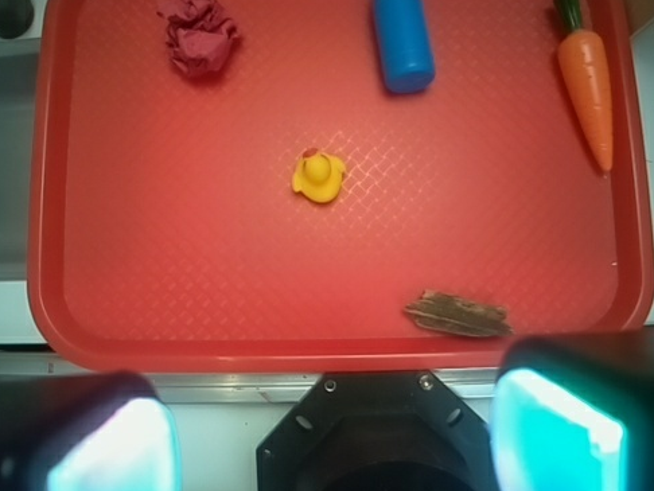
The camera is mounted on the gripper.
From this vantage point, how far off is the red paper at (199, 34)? The red paper at (199, 34) sits about 275mm away.
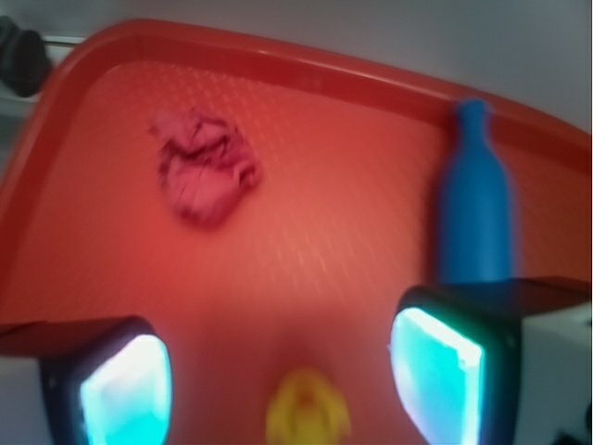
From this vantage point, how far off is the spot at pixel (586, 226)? The spot at pixel (586, 226) sits about 152mm away.
